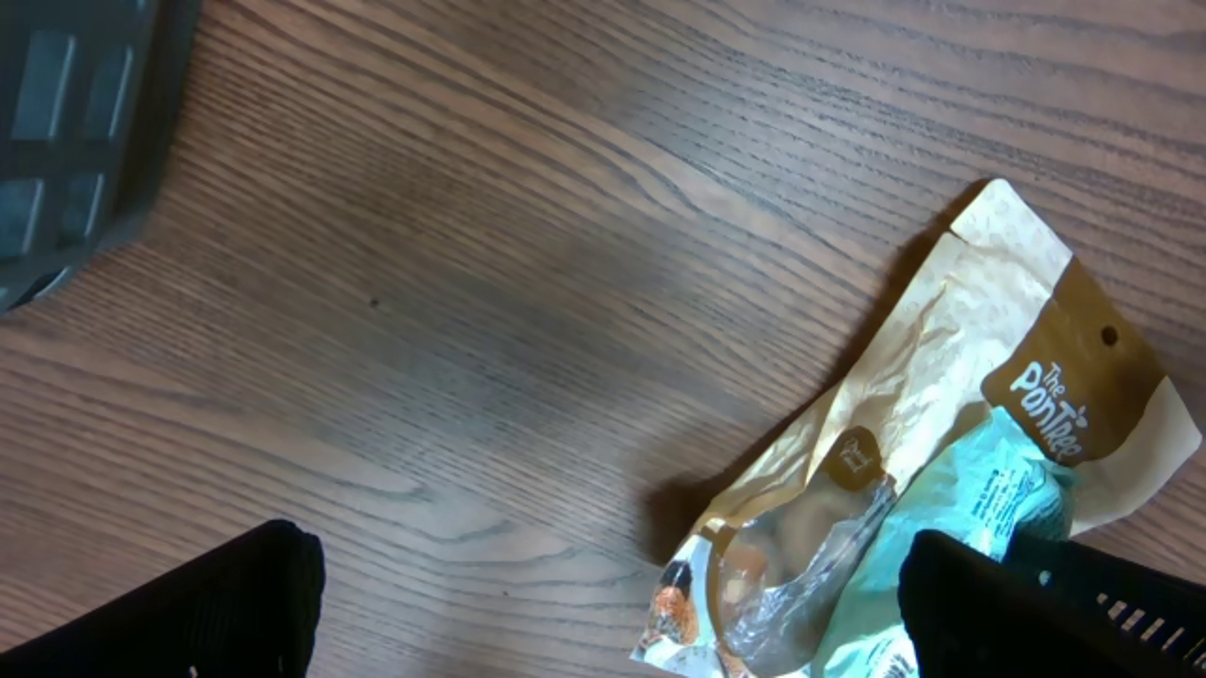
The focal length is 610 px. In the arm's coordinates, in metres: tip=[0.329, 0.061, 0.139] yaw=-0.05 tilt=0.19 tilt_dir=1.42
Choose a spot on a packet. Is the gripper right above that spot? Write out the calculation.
Packet: pixel (1003, 336)
Spot straight below the gripper: (594, 328)
Error right in the picture ≈ 0.148 m
Error up in the picture ≈ 0.003 m
Picture right, in the arm's axes = (cos(yaw), sin(yaw)) = (cos(-0.05), sin(-0.05)) = (0.999, -0.050)
Picture up, in the arm's axes = (-sin(yaw), cos(yaw)) = (0.050, 0.999)
Move = error right × picture right + error up × picture up = 0.148 × (0.999, -0.050) + 0.003 × (0.050, 0.999) = (0.148, -0.004) m
Goal = tip + move = (0.329, 0.061) + (0.148, -0.004) = (0.477, 0.057) m
Distance to move = √(0.148² + (-0.004)²) = 0.148 m
Lined up (within 0.02 m)? 0.148 ≥ 0.02, so no
